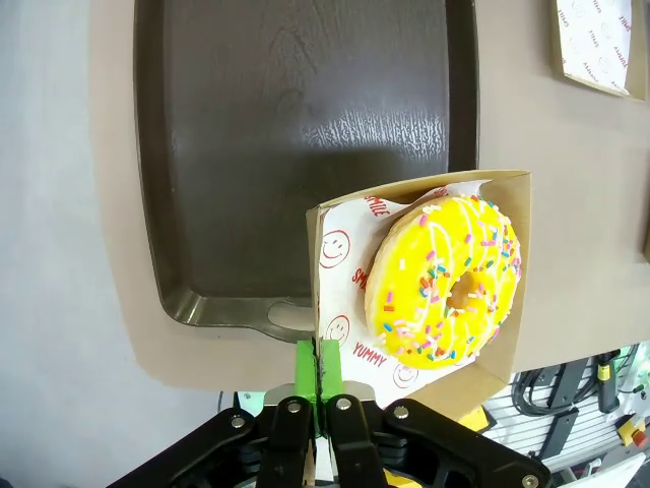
Is the spot at pixel (x=113, y=463) nearer the camera than the spot at pixel (x=216, y=225) is? True or false? False.
Is the spot at pixel (x=390, y=220) nearer the camera than the spot at pixel (x=135, y=461) is? True or false? True.
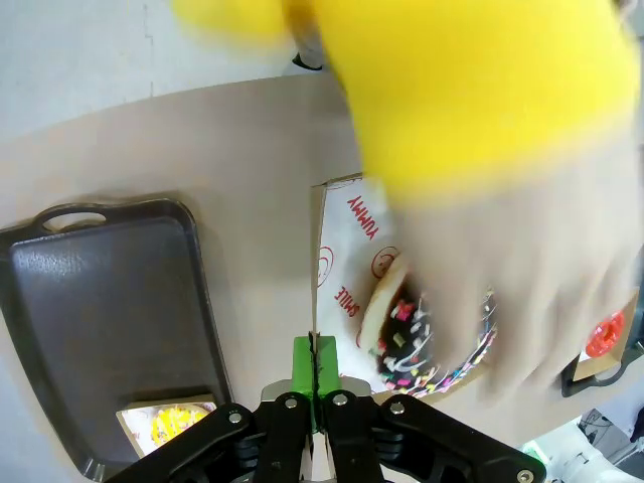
Is the spot at pixel (x=47, y=54) nearer the camera than the spot at pixel (x=91, y=235) is? True or false? False.
Is the spot at pixel (x=49, y=443) nearer the camera than the spot at pixel (x=565, y=396) is? True or false? True.
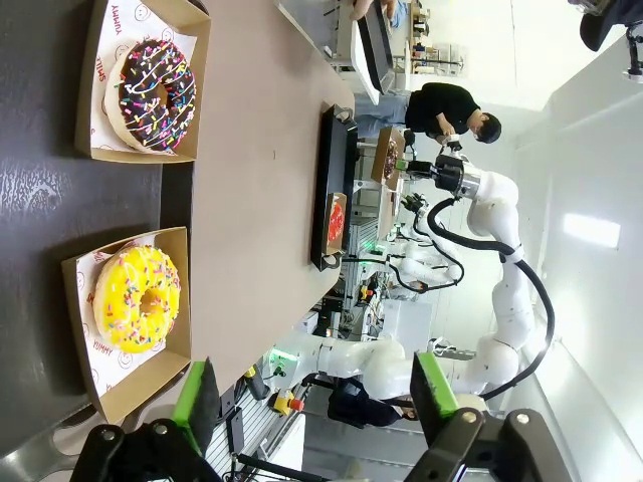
Is the spot at pixel (x=332, y=409) nearer the camera than the spot at pixel (x=165, y=390) is? True or false? False.
Is the spot at pixel (x=69, y=352) nearer the camera than the spot at pixel (x=517, y=255) is? True or false? True.
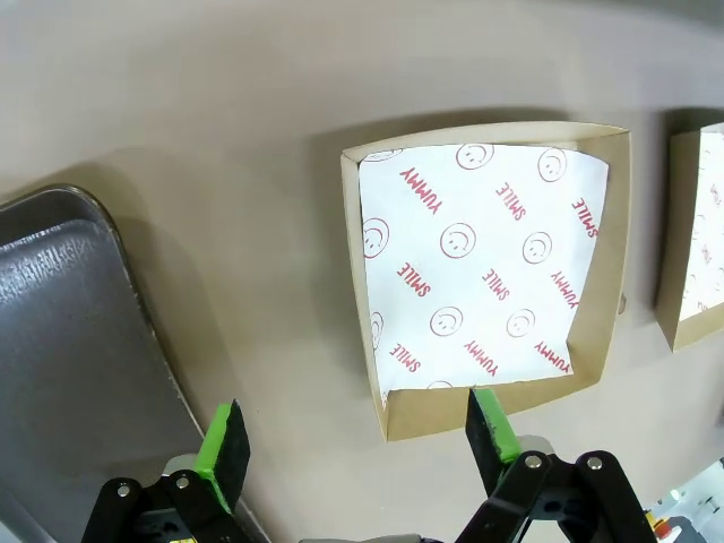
Is the spot at pixel (x=98, y=204) nearer the camera than the spot at pixel (x=641, y=362) is? True or false? True.
Is the spot at pixel (x=545, y=397) nearer the camera than the spot at pixel (x=548, y=433) is? True or false? True.
